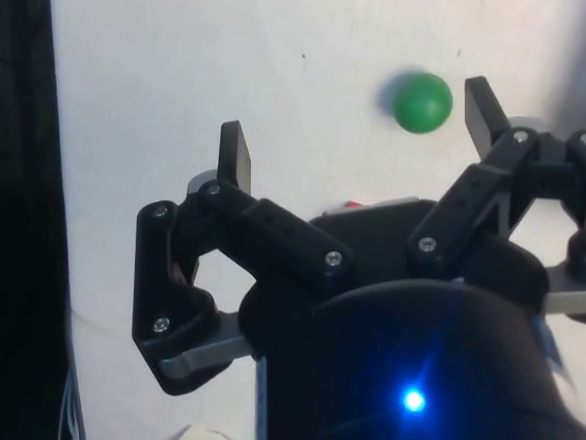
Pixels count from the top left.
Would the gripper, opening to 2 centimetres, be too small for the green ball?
Yes.
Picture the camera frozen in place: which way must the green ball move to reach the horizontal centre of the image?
Left.
